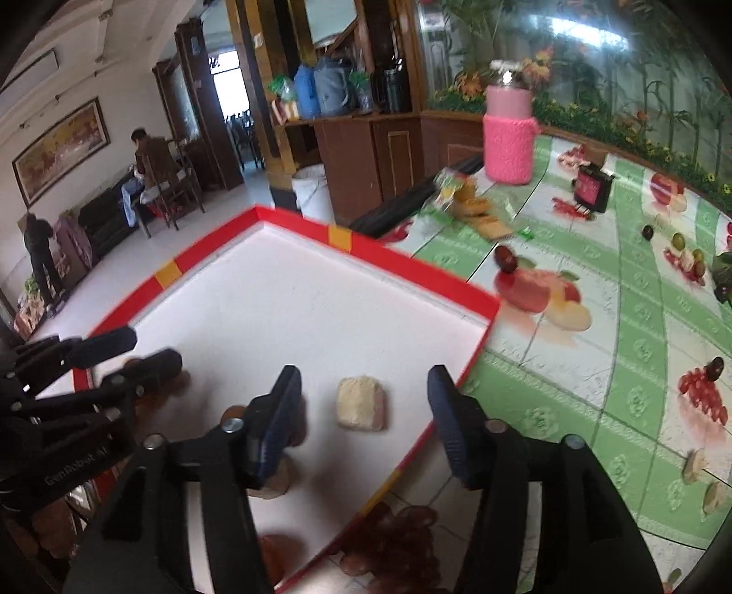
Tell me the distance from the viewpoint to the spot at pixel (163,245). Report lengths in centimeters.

approximately 229.3 cm

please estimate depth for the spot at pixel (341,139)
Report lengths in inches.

approximately 51.8 in

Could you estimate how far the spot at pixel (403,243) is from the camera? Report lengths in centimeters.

approximately 26.6 cm

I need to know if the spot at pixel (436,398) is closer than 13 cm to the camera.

yes

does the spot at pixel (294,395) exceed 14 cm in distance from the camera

no

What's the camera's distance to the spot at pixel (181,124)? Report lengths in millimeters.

approximately 3033 mm

